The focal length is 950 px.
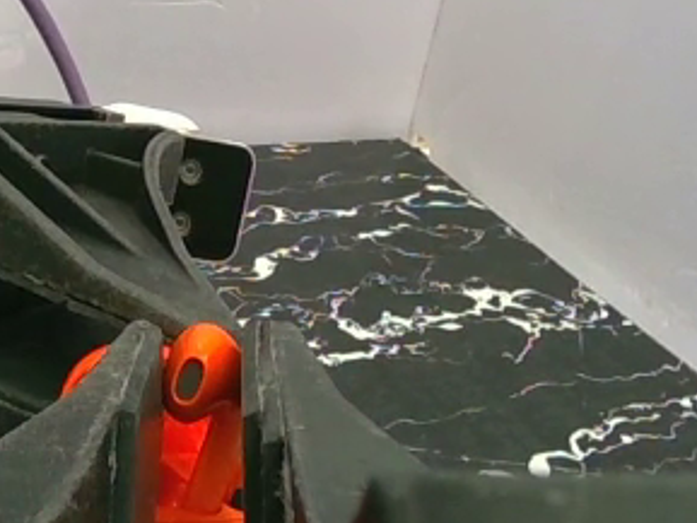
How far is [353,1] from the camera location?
80.9 cm

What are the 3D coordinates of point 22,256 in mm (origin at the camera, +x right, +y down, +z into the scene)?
(-63, -1, 178)

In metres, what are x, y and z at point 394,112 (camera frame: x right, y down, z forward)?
(0.041, -0.141, 0.896)

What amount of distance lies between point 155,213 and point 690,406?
0.474m

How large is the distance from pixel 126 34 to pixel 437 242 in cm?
28.6

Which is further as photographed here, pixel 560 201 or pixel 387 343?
pixel 560 201

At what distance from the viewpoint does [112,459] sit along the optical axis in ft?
0.289

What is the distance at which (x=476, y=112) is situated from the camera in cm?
83.6

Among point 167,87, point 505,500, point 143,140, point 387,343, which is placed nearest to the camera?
point 505,500

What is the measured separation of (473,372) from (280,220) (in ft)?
0.624

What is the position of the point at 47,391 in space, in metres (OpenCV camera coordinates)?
(-0.061, 0.026, 0.188)

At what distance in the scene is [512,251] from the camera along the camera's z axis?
73.0cm

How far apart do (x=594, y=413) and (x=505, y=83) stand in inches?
13.11

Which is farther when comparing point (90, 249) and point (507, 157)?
point (507, 157)

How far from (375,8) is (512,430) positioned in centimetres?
42.9

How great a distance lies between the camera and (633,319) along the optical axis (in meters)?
0.690

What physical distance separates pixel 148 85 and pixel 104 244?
58.0 centimetres

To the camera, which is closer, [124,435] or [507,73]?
[124,435]

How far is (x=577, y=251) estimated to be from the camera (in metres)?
0.745

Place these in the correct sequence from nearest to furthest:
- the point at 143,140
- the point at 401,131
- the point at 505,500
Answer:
the point at 505,500
the point at 143,140
the point at 401,131

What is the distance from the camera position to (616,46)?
710 mm

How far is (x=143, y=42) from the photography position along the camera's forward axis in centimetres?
72.7

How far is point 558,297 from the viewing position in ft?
2.250
